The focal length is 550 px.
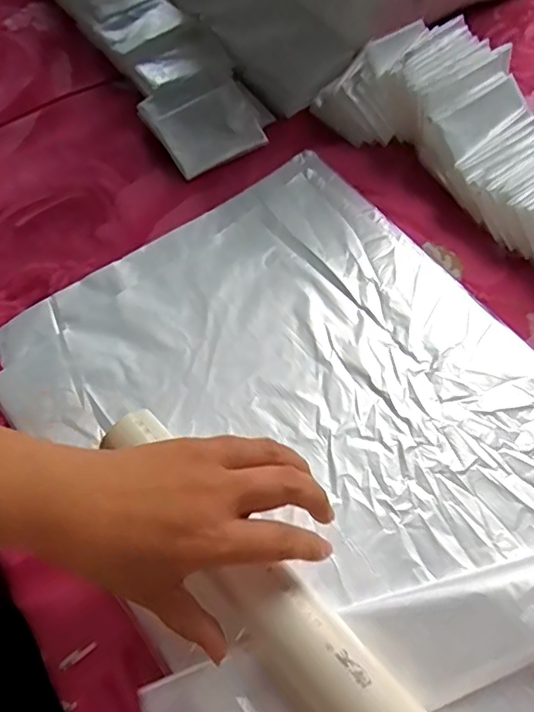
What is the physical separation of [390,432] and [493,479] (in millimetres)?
69

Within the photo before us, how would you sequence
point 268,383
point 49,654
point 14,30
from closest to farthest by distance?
point 49,654 → point 268,383 → point 14,30

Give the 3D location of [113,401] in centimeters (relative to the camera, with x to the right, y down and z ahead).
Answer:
(-10.7, 3.2, 38.1)

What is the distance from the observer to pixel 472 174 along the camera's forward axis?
42.3 cm

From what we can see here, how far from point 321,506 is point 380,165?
0.33 metres

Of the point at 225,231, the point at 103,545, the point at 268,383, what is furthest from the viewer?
the point at 225,231

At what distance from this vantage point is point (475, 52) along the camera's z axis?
454 mm

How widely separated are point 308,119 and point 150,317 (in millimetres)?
246

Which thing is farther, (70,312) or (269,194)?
(269,194)

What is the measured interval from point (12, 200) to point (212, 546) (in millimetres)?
363

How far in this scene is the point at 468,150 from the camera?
1.424 feet

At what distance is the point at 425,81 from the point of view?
438 millimetres

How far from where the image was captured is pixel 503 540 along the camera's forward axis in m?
0.33

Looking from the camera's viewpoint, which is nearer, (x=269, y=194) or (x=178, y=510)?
(x=178, y=510)

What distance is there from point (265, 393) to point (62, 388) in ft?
0.46

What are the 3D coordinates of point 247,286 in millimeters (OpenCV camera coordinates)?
(-15, -53, 420)

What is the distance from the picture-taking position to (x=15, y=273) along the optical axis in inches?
17.17

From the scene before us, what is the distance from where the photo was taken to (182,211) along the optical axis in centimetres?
45.8

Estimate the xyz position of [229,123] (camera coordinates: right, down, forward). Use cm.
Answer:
(-3.3, -20.3, 47.9)

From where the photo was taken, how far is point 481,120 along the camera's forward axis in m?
0.44

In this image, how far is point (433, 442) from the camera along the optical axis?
14.12 inches

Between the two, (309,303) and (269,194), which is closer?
(309,303)

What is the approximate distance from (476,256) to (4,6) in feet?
1.78
